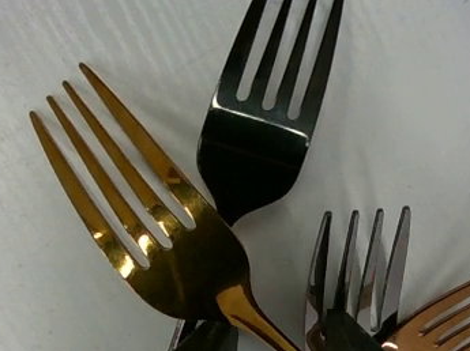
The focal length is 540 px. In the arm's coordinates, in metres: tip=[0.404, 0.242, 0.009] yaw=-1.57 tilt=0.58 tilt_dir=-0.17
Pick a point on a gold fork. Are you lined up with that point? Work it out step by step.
Gold fork: pixel (196, 279)
Spot straight below the gripper: (278, 321)
Gap right in the picture ≈ -0.021 m
Gap up in the picture ≈ 0.019 m
Picture right, in the arm's axes = (cos(yaw), sin(yaw)) = (cos(-1.57), sin(-1.57)) = (0.001, -1.000)
Picture up, in the arm's axes = (-sin(yaw), cos(yaw)) = (1.000, 0.001)
Move = gap right * picture right + gap up * picture up = -0.021 * (0.001, -1.000) + 0.019 * (1.000, 0.001) = (0.019, 0.021) m
New position = tip + move = (0.404, 0.242) + (0.019, 0.021) = (0.423, 0.263) m
Distance to move = sqrt(0.019^2 + 0.021^2) = 0.028 m
Lined up (within 0.02 m)? 0.028 >= 0.02, so no
